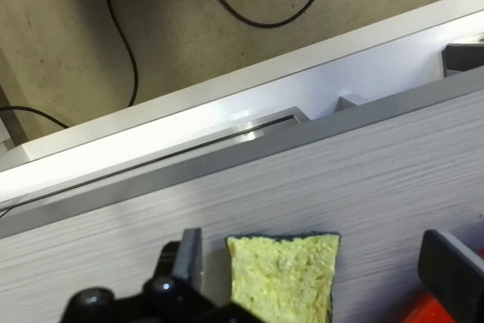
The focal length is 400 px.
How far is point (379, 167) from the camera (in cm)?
18.3
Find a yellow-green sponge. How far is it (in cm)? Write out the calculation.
Location: (284, 280)
Edges: (231, 287), (332, 284)
Apparent size = sqrt((332 - 231)^2 + (287 - 284)^2) = 101 px
Actual size ≈ 4.6 cm
Depth = focal length * actual size / apparent size = 400 * 4.6 / 101 = 18.2 cm
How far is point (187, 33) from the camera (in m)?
1.013
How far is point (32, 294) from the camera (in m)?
0.209
